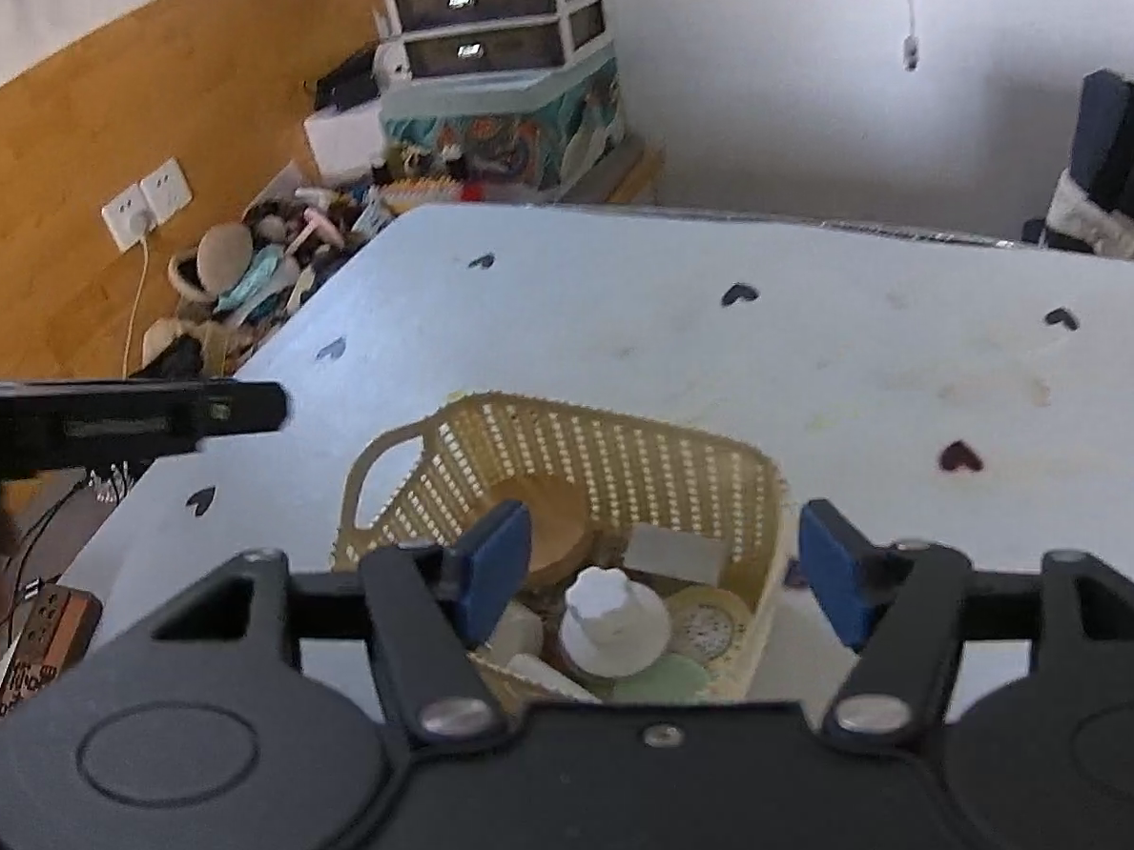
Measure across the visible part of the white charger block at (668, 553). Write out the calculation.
Actual span ≈ 4.8 cm
Endpoints: (627, 545), (724, 564)
Span in the image = √((724 − 627)² + (564 − 545)²) = 99 px
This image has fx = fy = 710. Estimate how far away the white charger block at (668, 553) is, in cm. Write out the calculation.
Distance from the camera = focal length × actual span / span in the image = 710 × 4.8 / 99 = 34.4 cm
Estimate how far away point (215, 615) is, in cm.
7.1
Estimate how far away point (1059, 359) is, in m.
0.45
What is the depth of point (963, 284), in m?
0.53
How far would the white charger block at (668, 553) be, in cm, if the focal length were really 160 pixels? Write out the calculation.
Distance from the camera = focal length × actual span / span in the image = 160 × 4.8 / 99 = 7.8 cm
